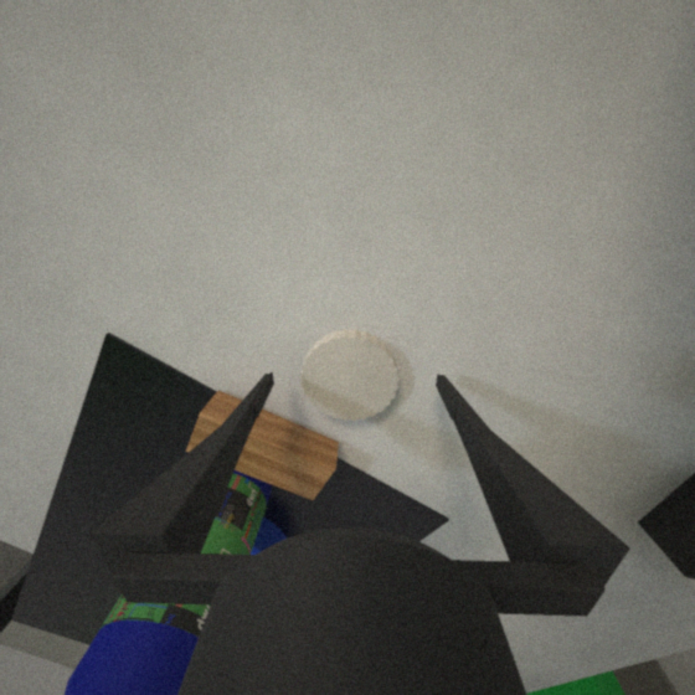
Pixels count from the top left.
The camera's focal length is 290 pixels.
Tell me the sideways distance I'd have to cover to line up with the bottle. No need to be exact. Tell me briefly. Probably 84 millimetres to the left.
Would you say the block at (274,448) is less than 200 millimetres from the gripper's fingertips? Yes.
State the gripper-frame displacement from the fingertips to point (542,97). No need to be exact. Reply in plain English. 77 millimetres to the right, 128 millimetres up and 16 millimetres forward, relative to the hand.
